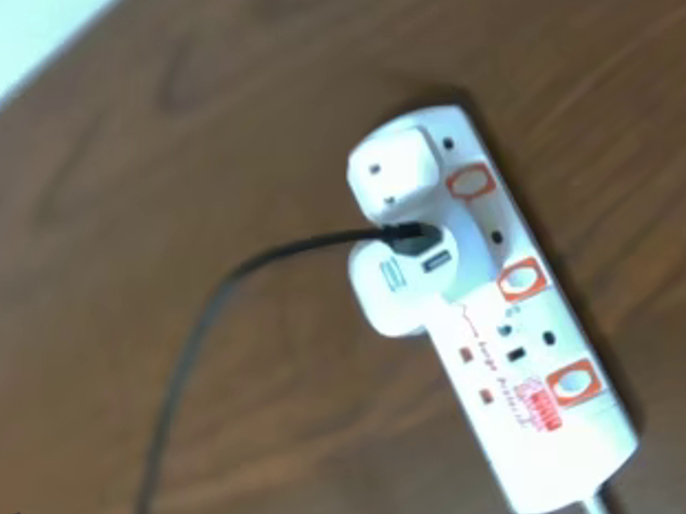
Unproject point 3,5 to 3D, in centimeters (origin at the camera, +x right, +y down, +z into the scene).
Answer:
(-22.2, -16.4, 48.7)

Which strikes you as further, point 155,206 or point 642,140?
point 155,206

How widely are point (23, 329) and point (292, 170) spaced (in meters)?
0.25

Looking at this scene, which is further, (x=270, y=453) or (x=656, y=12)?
(x=270, y=453)

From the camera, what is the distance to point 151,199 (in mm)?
485

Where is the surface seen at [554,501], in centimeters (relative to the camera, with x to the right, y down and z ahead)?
(9.9, 11.4, 32.2)

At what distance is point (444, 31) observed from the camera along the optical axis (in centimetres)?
39.6

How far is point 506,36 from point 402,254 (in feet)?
0.45

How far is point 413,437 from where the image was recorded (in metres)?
0.38

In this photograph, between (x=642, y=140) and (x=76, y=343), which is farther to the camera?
(x=76, y=343)

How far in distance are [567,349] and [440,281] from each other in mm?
69

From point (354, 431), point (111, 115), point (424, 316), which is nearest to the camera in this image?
point (424, 316)

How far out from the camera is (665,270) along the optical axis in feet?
1.08

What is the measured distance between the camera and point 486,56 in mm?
383

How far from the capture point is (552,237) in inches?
14.06

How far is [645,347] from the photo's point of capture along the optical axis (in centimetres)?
33.1

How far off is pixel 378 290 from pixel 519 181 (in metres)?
0.10

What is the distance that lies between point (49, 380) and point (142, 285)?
108mm

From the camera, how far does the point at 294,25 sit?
443 mm

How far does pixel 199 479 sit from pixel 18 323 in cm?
19.6

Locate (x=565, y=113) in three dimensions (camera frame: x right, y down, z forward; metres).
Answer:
(0.113, -0.072, 0.361)

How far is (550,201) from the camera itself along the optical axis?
36.0cm

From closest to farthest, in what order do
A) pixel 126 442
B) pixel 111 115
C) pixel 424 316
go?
pixel 424 316, pixel 126 442, pixel 111 115
